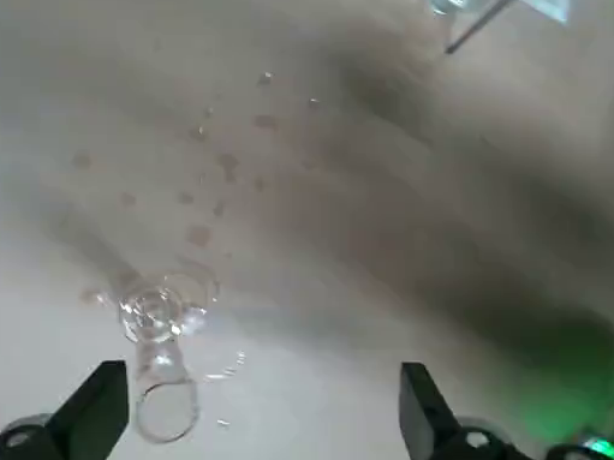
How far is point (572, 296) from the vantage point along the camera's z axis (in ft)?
2.095

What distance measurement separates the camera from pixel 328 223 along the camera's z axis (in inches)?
20.16

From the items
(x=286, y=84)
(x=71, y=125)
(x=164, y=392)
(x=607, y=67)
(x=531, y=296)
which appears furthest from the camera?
(x=607, y=67)

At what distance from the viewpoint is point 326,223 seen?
0.511m

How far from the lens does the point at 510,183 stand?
599 mm

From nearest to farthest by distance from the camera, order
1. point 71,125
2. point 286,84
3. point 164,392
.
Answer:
point 71,125, point 164,392, point 286,84

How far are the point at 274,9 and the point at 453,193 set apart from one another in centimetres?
29.7

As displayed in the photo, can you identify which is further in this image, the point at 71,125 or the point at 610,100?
the point at 610,100

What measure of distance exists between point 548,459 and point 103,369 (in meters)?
0.125

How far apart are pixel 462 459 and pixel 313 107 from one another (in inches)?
17.69

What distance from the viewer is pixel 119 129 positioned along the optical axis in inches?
17.11

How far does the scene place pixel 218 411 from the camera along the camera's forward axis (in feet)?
1.550

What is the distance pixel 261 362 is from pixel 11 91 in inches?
13.78

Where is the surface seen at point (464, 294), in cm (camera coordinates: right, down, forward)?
(19.2, 7.9, 57.7)

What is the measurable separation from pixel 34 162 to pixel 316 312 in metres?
0.313

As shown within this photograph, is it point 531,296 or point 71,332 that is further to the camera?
point 531,296

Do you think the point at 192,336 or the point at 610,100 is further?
the point at 610,100

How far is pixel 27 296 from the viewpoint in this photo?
41.0 centimetres

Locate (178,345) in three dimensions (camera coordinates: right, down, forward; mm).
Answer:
(-127, 113, 458)

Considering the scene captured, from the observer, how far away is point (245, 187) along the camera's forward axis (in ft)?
1.573

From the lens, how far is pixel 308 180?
19.80 inches

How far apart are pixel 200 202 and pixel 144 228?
0.059 meters

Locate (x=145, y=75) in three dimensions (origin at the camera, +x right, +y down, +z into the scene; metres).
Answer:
(-0.156, -0.151, 0.442)
